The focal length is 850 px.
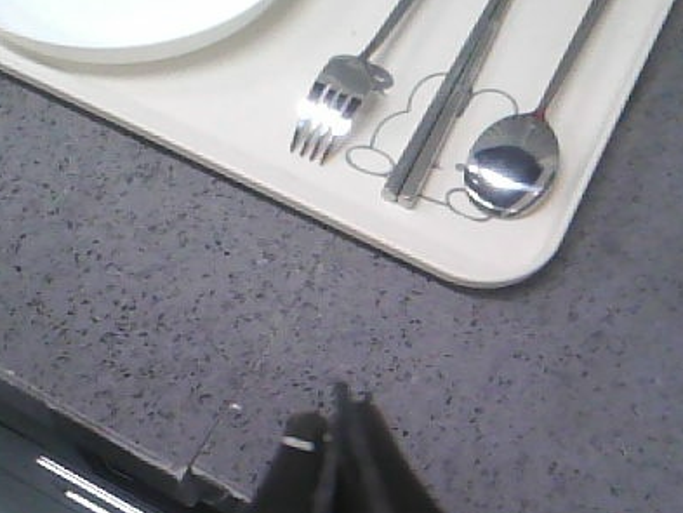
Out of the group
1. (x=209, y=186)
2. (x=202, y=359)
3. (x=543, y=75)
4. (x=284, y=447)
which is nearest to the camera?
(x=284, y=447)

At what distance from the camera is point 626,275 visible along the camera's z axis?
34.5 centimetres

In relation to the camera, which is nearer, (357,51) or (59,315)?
(59,315)

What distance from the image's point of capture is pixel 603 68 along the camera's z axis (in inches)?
15.71

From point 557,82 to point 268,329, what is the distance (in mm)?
175

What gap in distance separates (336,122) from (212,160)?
0.191 ft

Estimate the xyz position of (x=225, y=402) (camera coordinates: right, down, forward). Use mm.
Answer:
(-42, 53, 310)

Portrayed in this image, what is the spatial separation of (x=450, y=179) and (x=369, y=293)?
0.07m

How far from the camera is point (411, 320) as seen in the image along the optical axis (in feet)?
1.08

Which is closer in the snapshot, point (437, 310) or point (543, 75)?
point (437, 310)

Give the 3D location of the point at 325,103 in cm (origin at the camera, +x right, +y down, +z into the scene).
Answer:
(-0.7, -6.7, 37.5)

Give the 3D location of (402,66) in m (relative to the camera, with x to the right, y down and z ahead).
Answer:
(0.028, -0.088, 0.395)

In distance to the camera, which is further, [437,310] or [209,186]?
[209,186]

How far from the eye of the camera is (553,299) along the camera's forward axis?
338 millimetres

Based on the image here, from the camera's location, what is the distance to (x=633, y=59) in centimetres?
40.0

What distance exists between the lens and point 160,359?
317mm

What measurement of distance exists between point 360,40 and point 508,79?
0.07 m

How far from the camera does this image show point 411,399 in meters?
0.32

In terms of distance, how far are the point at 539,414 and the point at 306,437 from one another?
22.4cm

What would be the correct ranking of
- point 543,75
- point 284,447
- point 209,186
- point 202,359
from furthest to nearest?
point 543,75 → point 209,186 → point 202,359 → point 284,447

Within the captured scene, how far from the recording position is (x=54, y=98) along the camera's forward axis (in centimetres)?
37.7

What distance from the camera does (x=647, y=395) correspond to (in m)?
0.32

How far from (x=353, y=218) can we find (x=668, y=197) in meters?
0.13
